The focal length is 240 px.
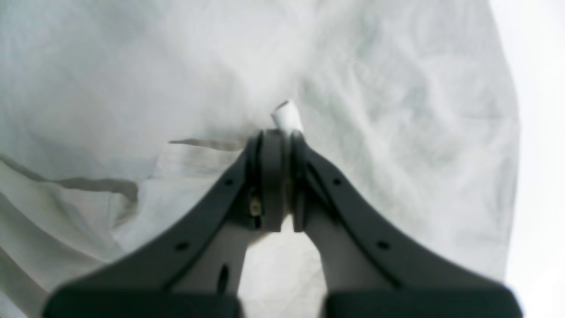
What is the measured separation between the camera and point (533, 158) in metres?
0.20

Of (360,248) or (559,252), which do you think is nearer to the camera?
(360,248)

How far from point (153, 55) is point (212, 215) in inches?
6.49

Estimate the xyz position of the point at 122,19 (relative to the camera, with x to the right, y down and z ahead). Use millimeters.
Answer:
(-117, -102, 175)

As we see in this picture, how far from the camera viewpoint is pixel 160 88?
184mm

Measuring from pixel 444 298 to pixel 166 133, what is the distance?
0.19 meters

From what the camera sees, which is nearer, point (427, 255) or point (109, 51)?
point (427, 255)

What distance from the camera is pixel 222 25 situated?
18.5 centimetres

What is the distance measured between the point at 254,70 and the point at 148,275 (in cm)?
16.9

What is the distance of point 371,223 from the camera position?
0.07m

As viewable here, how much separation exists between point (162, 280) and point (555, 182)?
30.3 cm

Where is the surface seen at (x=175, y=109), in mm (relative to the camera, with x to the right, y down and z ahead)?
(-83, -39, 186)

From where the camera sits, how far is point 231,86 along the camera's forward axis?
18.8cm

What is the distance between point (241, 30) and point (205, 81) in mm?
48

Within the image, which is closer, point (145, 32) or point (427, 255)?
point (427, 255)

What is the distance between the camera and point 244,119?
189mm

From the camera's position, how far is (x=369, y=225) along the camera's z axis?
0.07 metres

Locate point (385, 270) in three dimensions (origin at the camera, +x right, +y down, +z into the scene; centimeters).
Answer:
(2.2, 2.4, 5.2)

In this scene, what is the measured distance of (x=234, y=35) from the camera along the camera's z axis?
187 mm

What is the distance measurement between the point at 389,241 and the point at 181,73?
183 mm

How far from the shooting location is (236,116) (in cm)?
18.9
